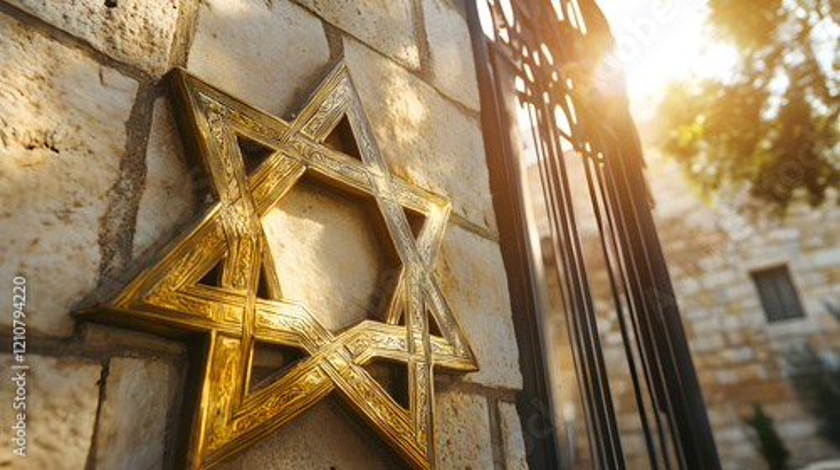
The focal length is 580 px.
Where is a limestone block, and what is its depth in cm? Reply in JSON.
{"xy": [424, 135], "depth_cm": 87.4}
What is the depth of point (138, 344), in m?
0.51
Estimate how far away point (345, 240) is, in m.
0.70
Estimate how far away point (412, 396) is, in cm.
66.0
